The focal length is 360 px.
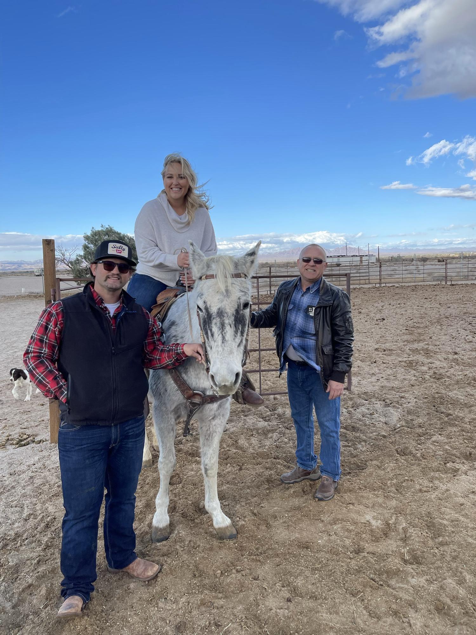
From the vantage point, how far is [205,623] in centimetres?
239

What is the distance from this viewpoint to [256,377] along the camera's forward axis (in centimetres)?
828

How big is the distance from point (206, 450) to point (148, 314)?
1.47 metres

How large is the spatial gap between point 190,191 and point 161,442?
252cm

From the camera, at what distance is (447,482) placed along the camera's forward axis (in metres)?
3.85

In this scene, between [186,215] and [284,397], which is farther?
[284,397]

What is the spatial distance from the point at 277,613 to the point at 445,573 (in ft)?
4.31

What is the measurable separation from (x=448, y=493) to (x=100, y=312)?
3.74 meters

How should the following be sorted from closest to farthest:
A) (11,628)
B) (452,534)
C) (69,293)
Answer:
(11,628) → (452,534) → (69,293)

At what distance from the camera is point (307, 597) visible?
8.36 ft

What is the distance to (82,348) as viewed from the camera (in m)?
2.33

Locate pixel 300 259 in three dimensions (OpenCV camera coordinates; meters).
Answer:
(0.61, -0.57, 3.55)

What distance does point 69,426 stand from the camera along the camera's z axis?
7.86 ft

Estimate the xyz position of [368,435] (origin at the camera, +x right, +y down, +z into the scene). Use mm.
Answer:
(1857, 1668, 5133)

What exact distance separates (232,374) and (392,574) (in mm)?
2009

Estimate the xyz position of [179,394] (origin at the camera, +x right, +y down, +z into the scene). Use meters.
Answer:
(-0.52, 0.68, 3.21)

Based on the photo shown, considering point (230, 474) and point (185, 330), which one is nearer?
point (185, 330)

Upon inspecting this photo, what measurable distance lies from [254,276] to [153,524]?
106 inches

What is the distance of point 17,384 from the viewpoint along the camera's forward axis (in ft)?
23.7

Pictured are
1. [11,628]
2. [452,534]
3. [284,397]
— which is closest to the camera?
[11,628]

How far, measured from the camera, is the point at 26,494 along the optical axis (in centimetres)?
403

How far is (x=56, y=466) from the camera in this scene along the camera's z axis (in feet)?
15.0

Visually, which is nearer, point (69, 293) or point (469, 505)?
point (469, 505)
